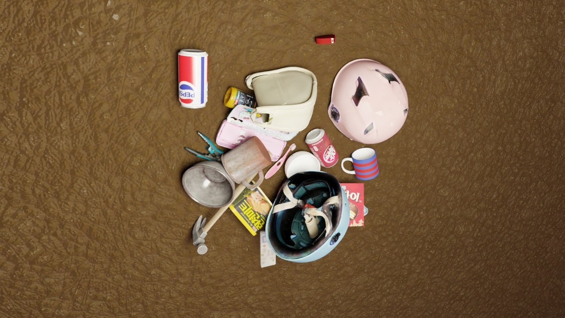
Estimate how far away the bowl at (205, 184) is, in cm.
109.3
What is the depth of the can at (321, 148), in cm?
120.7
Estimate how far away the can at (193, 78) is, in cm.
98.7
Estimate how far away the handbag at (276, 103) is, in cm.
102.9
